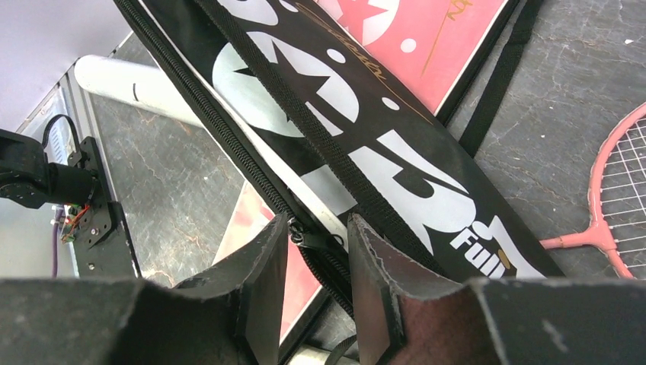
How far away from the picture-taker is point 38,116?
2.292 ft

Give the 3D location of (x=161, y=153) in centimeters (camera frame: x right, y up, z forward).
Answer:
(-24.3, 4.6, 49.7)

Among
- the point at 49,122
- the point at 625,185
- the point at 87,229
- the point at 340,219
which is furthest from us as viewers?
the point at 49,122

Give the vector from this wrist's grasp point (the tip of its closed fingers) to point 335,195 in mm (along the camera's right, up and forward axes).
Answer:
(9, 11, 18)

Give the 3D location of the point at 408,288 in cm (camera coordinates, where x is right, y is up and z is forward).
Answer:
(1.8, -2.2, 6.8)

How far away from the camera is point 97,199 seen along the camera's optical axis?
527 millimetres

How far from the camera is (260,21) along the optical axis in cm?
23.1

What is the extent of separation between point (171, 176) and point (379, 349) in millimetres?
465

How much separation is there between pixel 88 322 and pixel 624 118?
34.2 cm

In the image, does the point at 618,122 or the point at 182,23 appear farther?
the point at 618,122

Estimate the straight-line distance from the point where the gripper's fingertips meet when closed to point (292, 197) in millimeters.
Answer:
25

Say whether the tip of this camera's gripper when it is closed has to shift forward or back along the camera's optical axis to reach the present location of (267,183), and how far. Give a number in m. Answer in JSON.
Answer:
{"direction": "forward", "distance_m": 0.021}

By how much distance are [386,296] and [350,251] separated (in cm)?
7.6

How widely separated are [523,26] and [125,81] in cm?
49.1

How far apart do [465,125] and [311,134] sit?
19.4 centimetres

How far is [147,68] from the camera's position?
457mm

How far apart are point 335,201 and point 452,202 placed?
3.44 inches

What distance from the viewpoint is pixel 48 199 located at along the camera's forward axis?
0.476m

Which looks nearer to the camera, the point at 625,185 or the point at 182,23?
the point at 182,23

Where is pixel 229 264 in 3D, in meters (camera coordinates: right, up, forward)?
(-0.025, -0.022, 0.089)

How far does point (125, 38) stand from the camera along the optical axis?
0.619 metres

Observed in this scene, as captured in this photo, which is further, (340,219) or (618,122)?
(618,122)

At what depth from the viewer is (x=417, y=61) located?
0.330 meters

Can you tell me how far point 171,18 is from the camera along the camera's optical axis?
7.97 inches

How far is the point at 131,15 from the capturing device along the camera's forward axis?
7.88 inches

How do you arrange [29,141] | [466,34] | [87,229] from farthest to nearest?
[87,229]
[29,141]
[466,34]

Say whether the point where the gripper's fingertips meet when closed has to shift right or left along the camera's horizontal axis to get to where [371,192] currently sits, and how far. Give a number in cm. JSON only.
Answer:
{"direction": "right", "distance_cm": 2.7}
